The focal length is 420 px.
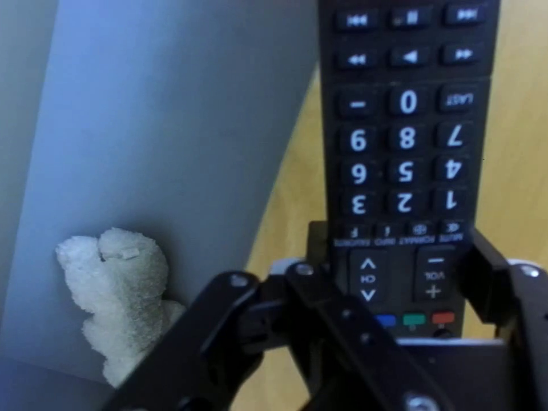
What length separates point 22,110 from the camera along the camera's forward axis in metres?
0.40

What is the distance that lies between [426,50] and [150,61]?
13.76 inches

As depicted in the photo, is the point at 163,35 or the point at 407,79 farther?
the point at 163,35

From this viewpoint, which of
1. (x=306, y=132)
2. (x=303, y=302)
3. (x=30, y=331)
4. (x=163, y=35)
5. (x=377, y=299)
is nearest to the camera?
(x=303, y=302)

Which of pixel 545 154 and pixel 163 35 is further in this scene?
pixel 163 35

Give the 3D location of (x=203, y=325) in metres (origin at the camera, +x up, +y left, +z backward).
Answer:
(-0.028, 0.016, -0.101)

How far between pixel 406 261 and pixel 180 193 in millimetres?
349

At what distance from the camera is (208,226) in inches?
18.08

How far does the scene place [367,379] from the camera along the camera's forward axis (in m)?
0.07

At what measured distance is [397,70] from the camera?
112 mm

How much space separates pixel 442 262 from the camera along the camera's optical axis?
0.13 m

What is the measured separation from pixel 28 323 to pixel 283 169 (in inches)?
17.35

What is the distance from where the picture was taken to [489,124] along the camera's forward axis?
7.83 inches

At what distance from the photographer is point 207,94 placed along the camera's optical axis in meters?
0.42

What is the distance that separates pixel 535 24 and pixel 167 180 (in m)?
0.35

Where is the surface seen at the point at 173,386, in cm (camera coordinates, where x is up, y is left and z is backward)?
(-3.5, 1.9, -8.3)

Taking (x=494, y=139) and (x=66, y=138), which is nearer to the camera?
(x=494, y=139)

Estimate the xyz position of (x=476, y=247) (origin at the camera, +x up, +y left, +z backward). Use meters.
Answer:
(-0.014, -0.069, -0.136)

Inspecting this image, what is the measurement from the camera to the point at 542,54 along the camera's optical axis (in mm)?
188

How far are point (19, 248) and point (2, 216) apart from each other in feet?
0.19

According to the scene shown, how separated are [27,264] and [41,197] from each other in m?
0.08

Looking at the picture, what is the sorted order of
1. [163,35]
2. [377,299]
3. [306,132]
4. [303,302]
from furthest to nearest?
[163,35], [306,132], [377,299], [303,302]

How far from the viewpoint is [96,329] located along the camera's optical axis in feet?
1.46
